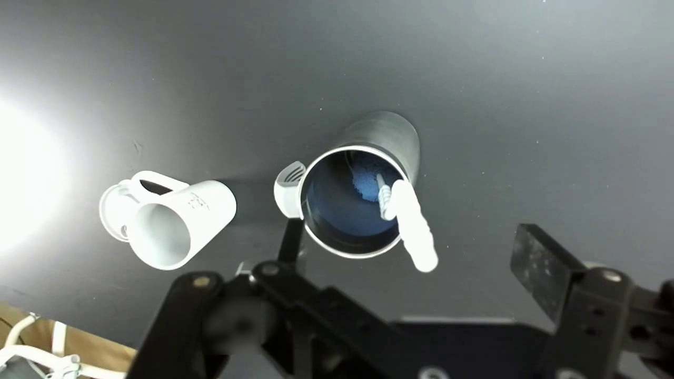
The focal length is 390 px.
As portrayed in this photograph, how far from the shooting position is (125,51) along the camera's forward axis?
0.520m

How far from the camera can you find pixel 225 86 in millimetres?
508

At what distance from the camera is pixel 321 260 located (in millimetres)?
553

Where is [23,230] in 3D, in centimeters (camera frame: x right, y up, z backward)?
(-52.6, -6.5, -64.5)

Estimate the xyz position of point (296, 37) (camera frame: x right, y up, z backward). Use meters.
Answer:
(-0.052, 0.189, -0.472)

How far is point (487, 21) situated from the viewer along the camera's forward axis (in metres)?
0.428

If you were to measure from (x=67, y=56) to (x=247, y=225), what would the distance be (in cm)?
34.3

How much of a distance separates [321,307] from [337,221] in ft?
0.796

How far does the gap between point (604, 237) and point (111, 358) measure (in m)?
1.974

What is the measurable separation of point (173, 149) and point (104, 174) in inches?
5.04

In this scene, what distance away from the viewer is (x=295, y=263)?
0.417 ft

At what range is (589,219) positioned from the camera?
46.6cm

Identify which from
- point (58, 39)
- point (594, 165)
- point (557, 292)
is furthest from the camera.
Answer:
point (58, 39)

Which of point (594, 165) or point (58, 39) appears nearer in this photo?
point (594, 165)

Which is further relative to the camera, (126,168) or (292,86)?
(126,168)

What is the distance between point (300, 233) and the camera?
0.474 ft

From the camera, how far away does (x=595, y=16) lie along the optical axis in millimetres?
407

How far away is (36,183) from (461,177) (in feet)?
2.112

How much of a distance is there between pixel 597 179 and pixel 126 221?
638 mm

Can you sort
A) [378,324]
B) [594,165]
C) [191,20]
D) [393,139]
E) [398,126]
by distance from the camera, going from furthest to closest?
1. [191,20]
2. [594,165]
3. [398,126]
4. [393,139]
5. [378,324]

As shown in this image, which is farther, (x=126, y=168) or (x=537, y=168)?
(x=126, y=168)

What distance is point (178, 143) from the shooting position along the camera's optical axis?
1.788 feet

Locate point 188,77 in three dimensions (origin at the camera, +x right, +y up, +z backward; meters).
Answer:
(-0.200, 0.152, -0.514)
